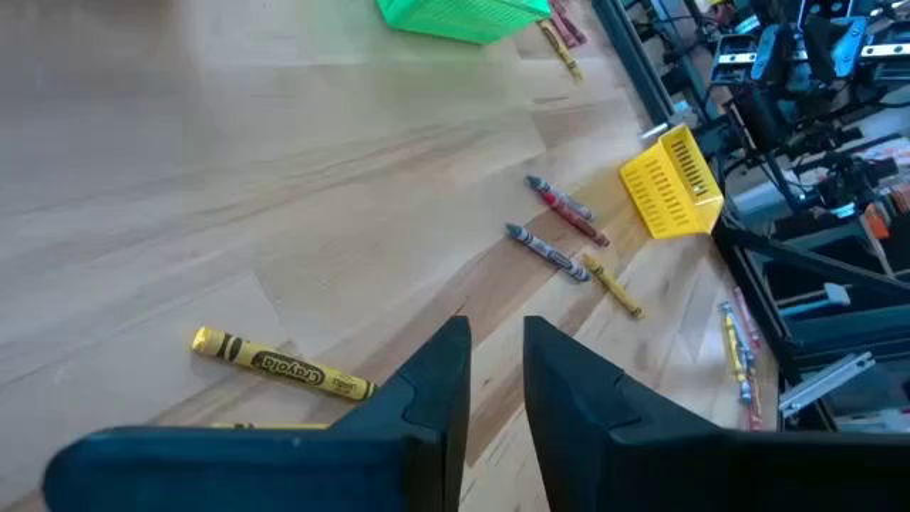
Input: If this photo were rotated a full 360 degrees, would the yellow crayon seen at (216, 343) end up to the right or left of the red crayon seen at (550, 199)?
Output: left
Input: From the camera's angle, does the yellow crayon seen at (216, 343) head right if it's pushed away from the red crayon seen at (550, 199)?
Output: no
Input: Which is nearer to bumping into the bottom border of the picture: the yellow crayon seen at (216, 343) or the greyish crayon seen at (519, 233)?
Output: the yellow crayon
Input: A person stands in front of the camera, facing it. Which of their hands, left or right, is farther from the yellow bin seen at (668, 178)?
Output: right
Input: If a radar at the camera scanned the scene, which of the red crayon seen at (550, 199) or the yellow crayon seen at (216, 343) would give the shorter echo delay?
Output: the yellow crayon
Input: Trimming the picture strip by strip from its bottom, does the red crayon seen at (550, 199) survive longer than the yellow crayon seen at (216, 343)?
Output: yes
